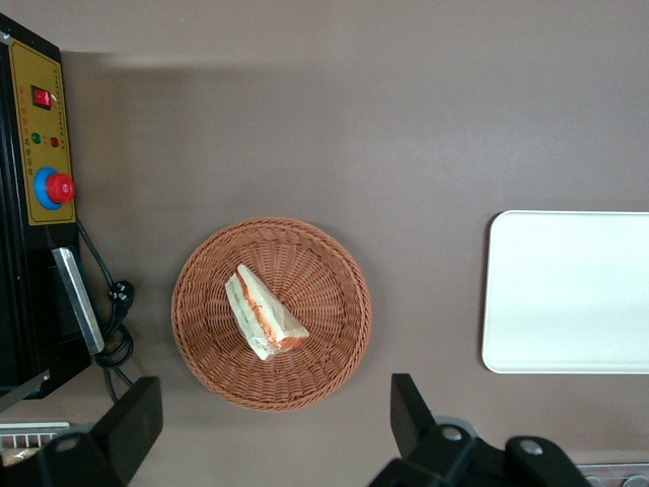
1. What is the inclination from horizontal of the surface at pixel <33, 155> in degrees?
Approximately 86 degrees.
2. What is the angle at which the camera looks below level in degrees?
Approximately 84 degrees.
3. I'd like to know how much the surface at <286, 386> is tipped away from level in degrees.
Approximately 50 degrees.
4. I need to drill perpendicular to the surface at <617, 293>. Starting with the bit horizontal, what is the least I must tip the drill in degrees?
Approximately 90 degrees.
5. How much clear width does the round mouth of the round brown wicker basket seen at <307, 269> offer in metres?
Approximately 0.275 m.
